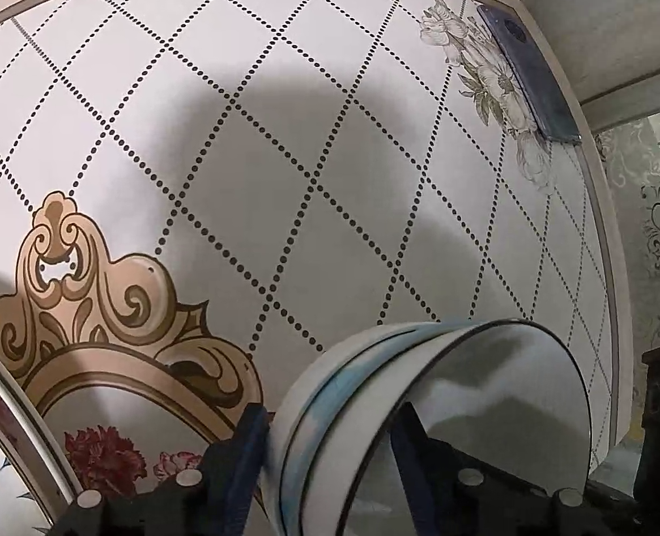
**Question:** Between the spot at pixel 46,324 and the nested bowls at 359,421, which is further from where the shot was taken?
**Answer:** the spot at pixel 46,324

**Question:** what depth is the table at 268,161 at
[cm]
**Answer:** around 16.4 centimetres

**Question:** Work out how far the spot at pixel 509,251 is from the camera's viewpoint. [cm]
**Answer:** around 21.0 centimetres

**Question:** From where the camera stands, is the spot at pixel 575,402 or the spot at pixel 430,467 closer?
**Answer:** the spot at pixel 430,467

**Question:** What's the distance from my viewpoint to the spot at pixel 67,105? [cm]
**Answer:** around 13.1 centimetres

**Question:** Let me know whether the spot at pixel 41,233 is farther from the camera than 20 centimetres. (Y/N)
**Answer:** N

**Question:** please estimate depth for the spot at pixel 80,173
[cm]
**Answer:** around 13.4 centimetres

